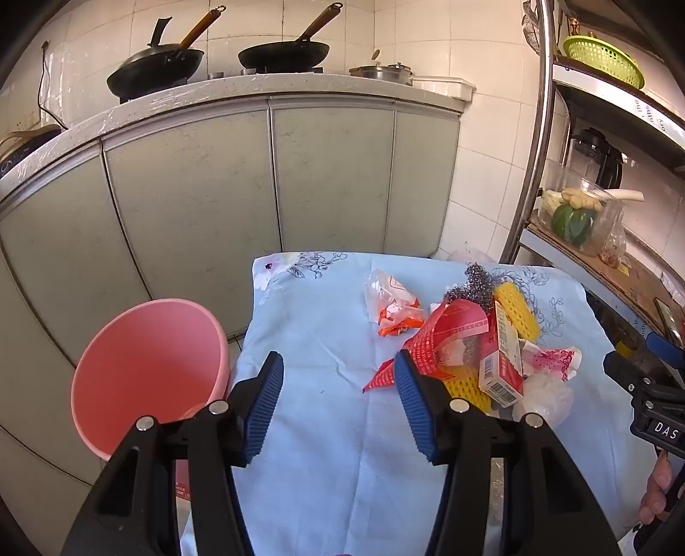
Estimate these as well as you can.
For point x=162, y=409 versus point x=243, y=485, closer to the camera is point x=243, y=485.
The scene depth at point x=146, y=390 is 0.300 m.
The direct distance between point x=202, y=377 and point x=135, y=338 works out to 0.129 m.
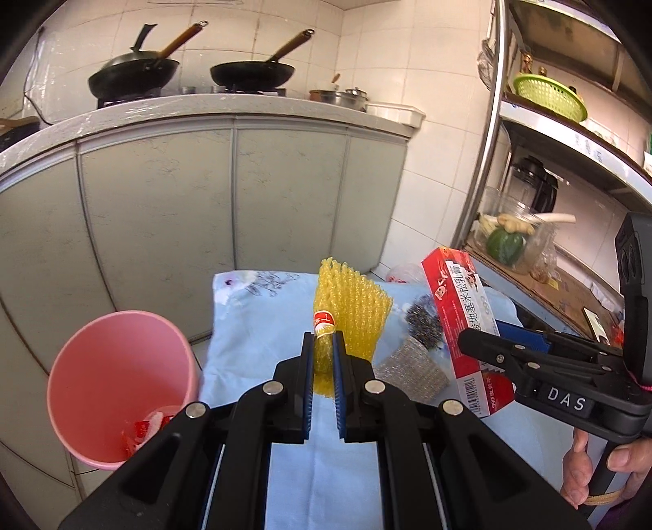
For point x=442, y=244 versus point x=130, y=376, closer to the camera is point x=130, y=376.
The scene depth at point x=261, y=90 is 0.690 m.
The direct distance between point x=261, y=90 and point x=442, y=244 works out to 0.956 m.
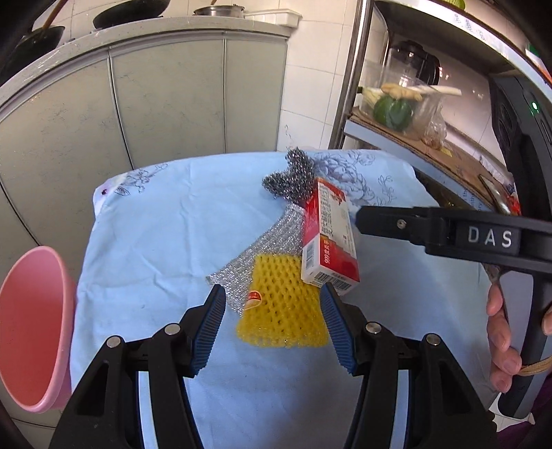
For point x=413, y=220 versus point x=369, y=114, closer to the camera is point x=413, y=220.
The scene depth at point x=139, y=343 is 0.069 m.
The direct distance between point x=369, y=114 and point x=139, y=343 works out to 0.586 m.
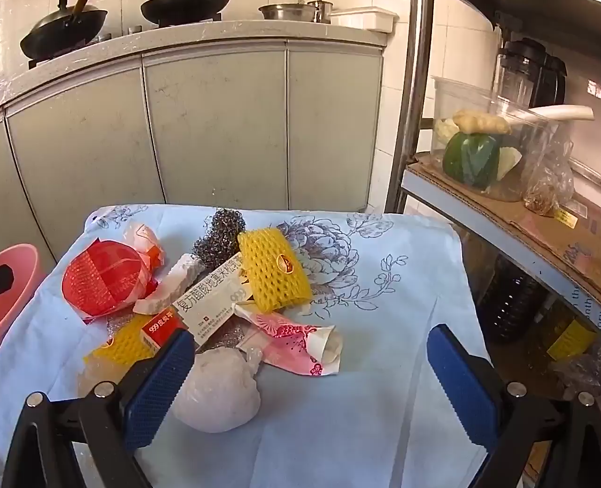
For point x=420, y=345 versus point x=318, y=438, closer to the camera is point x=318, y=438.
The scene depth at point x=217, y=435 is 0.166 m.
The direct distance between point x=318, y=438 and point x=420, y=345 works out to 0.119 m.
